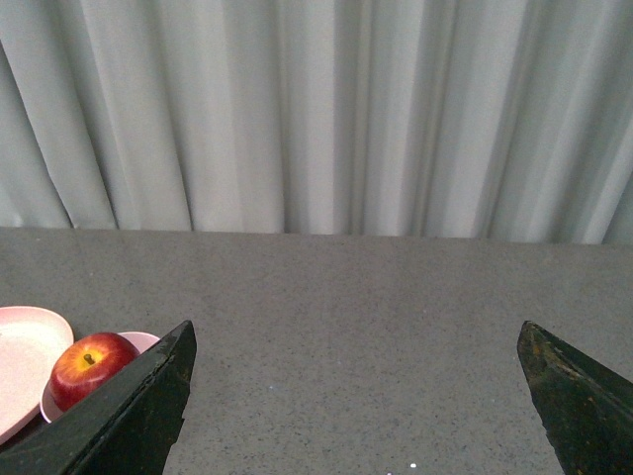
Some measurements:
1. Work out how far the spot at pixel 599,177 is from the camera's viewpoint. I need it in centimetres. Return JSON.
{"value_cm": 66.3}
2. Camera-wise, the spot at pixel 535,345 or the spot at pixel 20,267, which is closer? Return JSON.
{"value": "spot at pixel 535,345"}
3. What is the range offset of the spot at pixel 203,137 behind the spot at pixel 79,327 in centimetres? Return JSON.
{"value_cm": 12.7}
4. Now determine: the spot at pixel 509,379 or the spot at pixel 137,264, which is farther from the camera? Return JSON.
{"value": "spot at pixel 137,264"}
